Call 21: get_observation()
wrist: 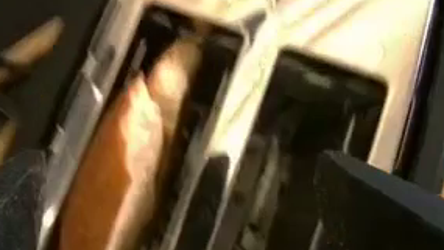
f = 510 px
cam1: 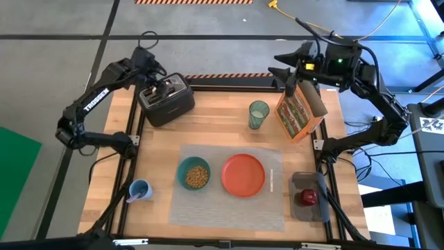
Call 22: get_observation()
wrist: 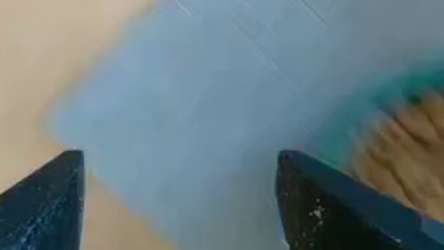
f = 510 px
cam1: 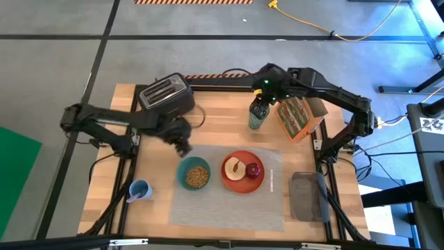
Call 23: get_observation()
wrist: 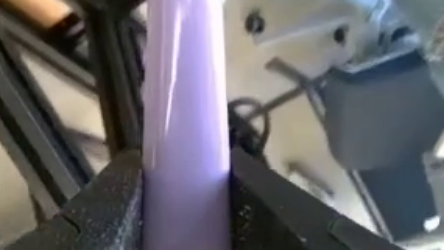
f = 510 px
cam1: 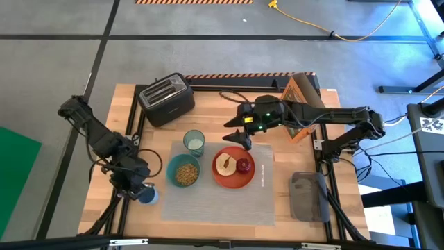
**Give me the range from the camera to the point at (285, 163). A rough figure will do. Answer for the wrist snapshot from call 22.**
0.11 m.

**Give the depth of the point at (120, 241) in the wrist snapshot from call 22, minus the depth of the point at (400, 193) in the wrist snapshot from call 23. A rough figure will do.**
-1.40 m.

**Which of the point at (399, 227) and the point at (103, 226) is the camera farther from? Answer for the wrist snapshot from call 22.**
The point at (103, 226).

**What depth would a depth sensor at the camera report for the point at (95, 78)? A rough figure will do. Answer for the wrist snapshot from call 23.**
0.31 m.

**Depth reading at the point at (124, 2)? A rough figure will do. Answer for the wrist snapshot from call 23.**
0.35 m.

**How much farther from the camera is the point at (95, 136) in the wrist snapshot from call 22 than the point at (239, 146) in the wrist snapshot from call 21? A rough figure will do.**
0.08 m.

